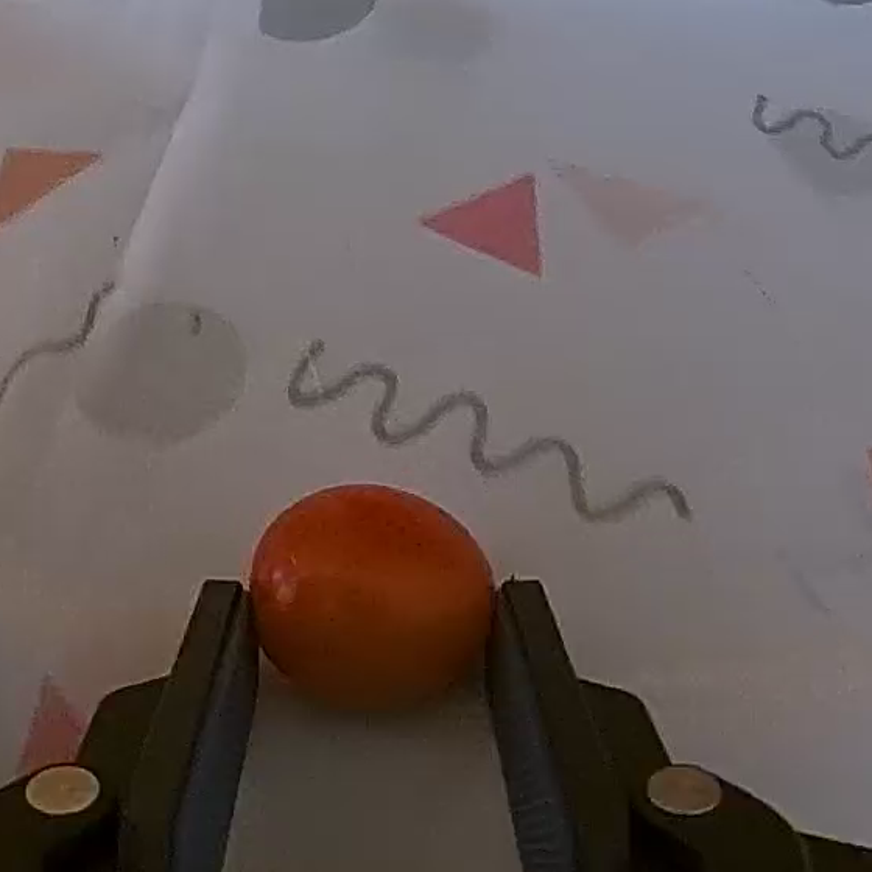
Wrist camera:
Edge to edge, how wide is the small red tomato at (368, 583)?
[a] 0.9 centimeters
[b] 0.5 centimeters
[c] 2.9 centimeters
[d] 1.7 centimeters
c

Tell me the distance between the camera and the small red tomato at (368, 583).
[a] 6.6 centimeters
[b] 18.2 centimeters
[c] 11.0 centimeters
c

